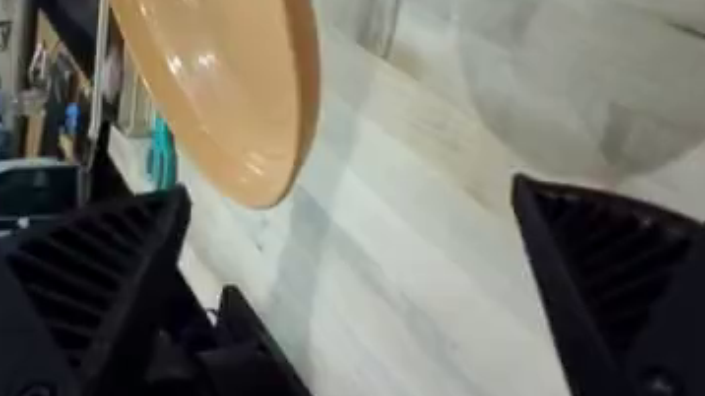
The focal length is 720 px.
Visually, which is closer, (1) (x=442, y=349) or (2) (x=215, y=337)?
(1) (x=442, y=349)

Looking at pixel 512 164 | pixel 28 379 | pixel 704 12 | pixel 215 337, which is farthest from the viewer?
pixel 215 337

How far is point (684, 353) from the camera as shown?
15.6 centimetres

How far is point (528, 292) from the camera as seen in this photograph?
16.15 inches

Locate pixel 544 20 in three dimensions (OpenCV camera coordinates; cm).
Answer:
(10.4, -9.7, 38.7)

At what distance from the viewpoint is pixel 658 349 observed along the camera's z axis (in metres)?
0.157

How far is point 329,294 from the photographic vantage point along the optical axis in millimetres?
587

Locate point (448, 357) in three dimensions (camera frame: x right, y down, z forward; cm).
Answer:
(6.1, 10.1, 47.2)

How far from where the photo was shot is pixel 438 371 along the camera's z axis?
0.481 m

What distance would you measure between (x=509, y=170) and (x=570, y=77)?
0.067 meters

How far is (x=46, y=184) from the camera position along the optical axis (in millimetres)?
1559

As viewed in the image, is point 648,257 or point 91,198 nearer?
point 648,257

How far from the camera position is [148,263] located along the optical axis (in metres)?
0.162

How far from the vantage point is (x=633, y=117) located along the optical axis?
34.7 cm

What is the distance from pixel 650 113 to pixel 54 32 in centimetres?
175.8

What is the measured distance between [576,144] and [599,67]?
0.042 metres

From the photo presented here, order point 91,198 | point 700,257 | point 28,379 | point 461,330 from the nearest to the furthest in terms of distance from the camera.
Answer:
point 28,379 → point 700,257 → point 461,330 → point 91,198

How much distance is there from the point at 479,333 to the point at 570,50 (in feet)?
0.586

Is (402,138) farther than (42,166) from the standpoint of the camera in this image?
No

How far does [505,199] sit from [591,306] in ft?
0.825

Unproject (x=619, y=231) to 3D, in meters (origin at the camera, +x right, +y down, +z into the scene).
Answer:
(0.067, 0.008, 0.184)

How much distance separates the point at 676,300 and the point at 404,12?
354 millimetres

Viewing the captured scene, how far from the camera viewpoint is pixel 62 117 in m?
1.684
